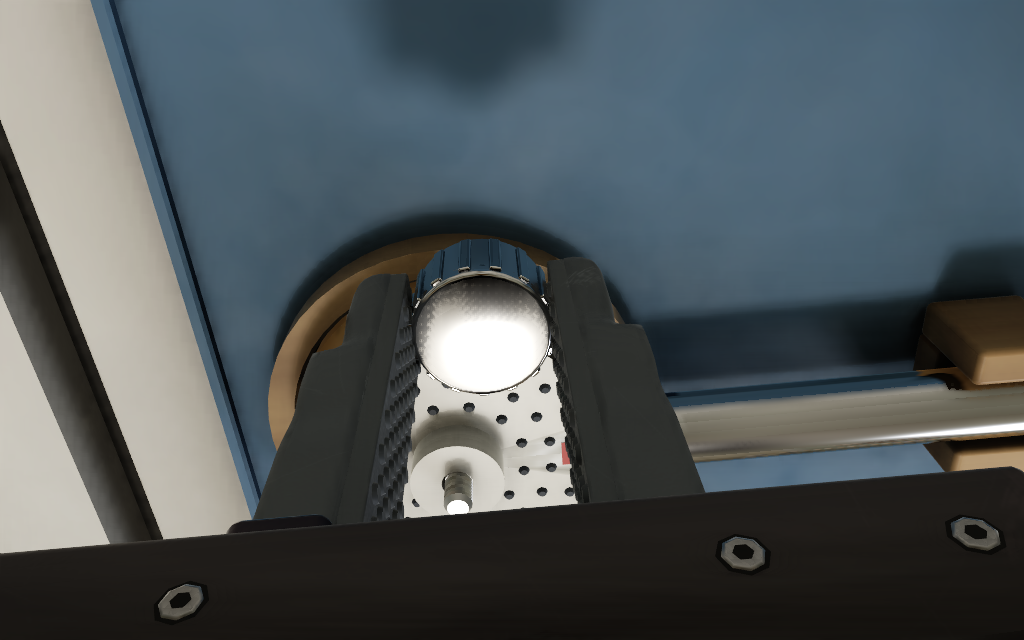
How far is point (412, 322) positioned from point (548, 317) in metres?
0.03

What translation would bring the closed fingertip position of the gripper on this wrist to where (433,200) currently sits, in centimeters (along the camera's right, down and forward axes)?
(-1.6, -3.2, 6.2)

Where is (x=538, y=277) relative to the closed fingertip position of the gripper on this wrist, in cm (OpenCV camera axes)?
(1.2, -0.6, -0.6)

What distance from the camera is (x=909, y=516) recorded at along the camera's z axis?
0.07 m

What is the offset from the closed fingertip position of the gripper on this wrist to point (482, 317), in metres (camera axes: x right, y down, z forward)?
(0.001, 0.002, -0.012)

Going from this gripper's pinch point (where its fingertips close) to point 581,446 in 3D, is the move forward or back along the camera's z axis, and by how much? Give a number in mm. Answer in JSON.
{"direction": "back", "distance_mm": 58}

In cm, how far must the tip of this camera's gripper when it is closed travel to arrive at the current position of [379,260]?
6.9

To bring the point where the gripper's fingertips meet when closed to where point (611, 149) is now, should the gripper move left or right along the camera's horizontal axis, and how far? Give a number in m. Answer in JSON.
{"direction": "right", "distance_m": 0.034}

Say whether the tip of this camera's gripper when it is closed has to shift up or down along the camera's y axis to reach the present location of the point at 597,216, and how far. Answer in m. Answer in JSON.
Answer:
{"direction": "up", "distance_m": 0.028}

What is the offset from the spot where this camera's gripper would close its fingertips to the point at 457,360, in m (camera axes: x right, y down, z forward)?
(-0.005, 0.011, -0.008)

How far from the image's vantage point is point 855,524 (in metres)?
0.07

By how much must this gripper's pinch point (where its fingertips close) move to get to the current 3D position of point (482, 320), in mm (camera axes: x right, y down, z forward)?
(1, 3, -12)

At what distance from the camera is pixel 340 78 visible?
208 millimetres

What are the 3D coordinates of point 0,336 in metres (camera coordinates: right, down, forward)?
(-0.165, 0.005, 0.253)

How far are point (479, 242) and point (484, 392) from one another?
0.101 ft

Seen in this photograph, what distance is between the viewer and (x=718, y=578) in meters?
0.07

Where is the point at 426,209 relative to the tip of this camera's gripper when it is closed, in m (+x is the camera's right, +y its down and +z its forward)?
(-0.019, -0.030, 0.063)

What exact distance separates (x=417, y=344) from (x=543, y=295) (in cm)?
2.7

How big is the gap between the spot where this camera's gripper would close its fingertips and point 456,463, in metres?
0.07

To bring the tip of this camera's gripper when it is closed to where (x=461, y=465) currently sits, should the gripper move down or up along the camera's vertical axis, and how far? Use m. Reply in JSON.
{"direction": "down", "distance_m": 0.044}
